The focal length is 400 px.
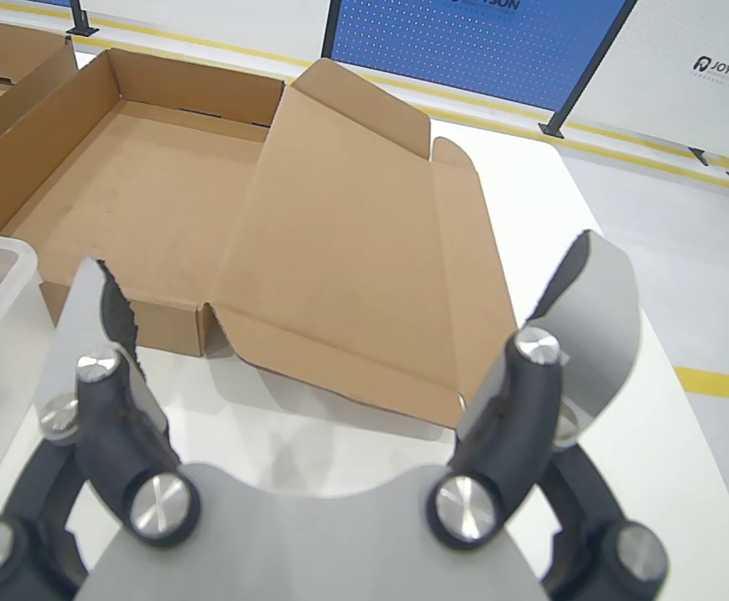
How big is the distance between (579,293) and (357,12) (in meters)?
2.426

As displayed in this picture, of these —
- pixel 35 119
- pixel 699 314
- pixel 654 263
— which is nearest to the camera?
pixel 35 119

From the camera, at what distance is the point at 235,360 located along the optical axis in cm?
30.1

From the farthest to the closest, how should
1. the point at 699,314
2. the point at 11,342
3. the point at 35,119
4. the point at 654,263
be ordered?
the point at 654,263, the point at 699,314, the point at 35,119, the point at 11,342

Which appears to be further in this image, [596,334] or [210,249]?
[210,249]

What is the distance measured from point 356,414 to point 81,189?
327 millimetres

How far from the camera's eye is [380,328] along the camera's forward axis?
31.7cm

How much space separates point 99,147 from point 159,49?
86.01 inches

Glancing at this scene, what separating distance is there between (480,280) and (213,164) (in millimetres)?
304

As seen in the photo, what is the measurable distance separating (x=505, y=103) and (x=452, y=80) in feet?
1.234

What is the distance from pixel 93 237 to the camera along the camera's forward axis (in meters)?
0.323

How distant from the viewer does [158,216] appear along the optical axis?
352 mm

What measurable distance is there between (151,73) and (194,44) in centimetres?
220.3

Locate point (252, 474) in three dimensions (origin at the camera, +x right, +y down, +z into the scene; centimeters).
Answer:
(-7.1, 11.1, 26.4)

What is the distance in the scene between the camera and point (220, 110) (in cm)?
45.1

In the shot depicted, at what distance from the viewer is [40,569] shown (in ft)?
0.204

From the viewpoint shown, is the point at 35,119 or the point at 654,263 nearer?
the point at 35,119

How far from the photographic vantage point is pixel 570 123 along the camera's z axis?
8.000 ft

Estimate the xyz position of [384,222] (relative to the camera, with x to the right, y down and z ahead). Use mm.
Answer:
(20, -74, 384)

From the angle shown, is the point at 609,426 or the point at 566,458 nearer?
the point at 566,458

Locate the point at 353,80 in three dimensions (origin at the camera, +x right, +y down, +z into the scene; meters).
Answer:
(-0.010, -0.259, 0.443)

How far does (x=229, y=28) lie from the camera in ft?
6.659

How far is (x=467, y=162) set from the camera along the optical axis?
0.516 metres
